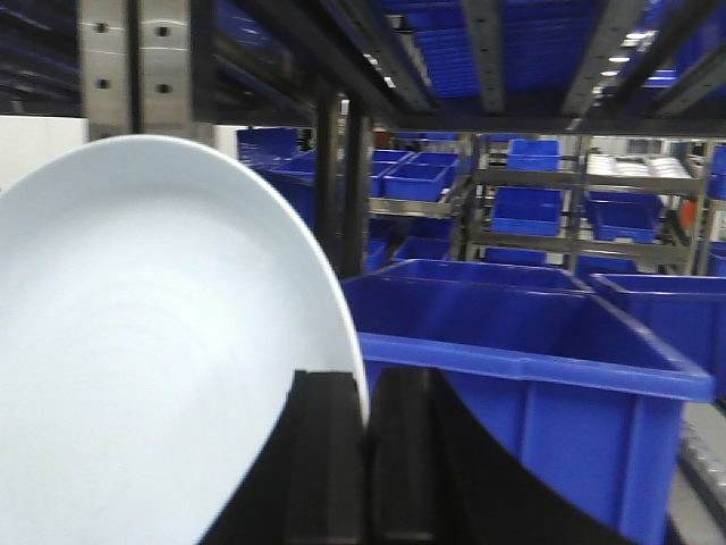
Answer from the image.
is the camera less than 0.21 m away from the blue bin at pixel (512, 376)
no
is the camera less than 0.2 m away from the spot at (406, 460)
yes
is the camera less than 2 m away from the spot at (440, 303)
yes
